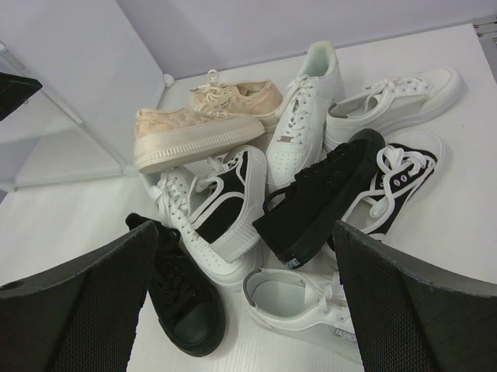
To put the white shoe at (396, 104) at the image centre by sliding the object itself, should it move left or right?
Left

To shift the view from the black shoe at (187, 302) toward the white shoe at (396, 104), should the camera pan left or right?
Right

